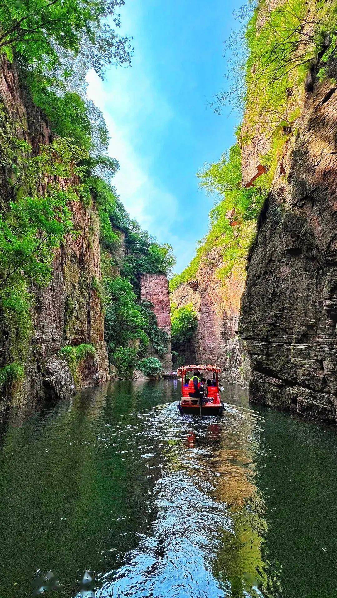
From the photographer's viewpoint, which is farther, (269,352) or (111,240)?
(111,240)

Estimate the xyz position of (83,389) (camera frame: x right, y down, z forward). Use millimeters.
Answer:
(-5576, 5942, 17219)

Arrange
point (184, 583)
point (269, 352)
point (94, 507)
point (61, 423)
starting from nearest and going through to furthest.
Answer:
1. point (184, 583)
2. point (94, 507)
3. point (61, 423)
4. point (269, 352)

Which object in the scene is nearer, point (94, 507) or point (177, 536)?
point (177, 536)

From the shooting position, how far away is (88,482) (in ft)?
15.5

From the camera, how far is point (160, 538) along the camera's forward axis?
3.32m

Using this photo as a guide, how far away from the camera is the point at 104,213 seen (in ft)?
108

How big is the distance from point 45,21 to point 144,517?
1041 cm

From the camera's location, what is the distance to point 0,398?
28.8 ft

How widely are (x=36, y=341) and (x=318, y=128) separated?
1422 centimetres

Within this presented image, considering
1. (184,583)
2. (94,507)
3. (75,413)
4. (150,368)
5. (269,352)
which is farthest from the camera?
(150,368)

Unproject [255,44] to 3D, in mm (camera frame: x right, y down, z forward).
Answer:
(3409, -10042, 10375)

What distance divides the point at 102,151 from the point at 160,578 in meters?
32.8

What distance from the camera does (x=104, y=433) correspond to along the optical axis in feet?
25.6

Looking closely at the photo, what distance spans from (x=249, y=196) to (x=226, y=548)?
15970 mm

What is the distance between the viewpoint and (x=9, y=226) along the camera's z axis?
831cm

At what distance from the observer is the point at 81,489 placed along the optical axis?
445 cm

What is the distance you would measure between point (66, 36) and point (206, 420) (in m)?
12.5

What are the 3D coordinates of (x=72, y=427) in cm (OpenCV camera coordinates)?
(-298, 399, 817)

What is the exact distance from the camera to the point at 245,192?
15664mm

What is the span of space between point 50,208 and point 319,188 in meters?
9.03

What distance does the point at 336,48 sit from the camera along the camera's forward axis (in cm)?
778

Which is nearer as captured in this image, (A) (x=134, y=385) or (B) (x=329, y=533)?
(B) (x=329, y=533)
